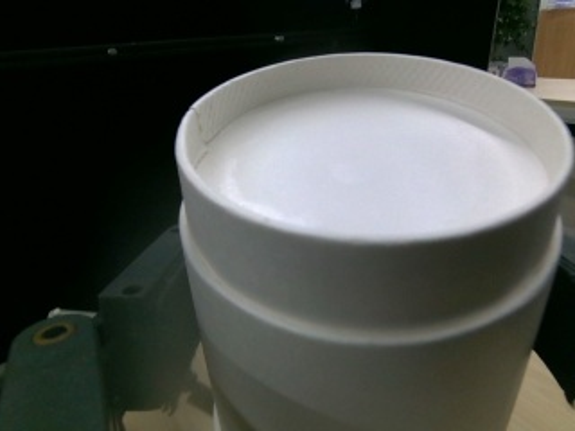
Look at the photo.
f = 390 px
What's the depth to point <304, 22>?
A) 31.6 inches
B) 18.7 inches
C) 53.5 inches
C
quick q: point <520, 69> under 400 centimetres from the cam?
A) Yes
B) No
A
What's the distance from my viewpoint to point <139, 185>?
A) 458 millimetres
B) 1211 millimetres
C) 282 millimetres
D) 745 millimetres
B
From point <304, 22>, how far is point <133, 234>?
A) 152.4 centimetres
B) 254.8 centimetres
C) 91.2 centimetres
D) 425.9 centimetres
C
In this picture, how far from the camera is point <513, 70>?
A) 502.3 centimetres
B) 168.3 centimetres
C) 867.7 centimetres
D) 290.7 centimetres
B
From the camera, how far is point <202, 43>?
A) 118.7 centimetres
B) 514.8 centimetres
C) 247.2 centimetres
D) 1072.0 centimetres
A
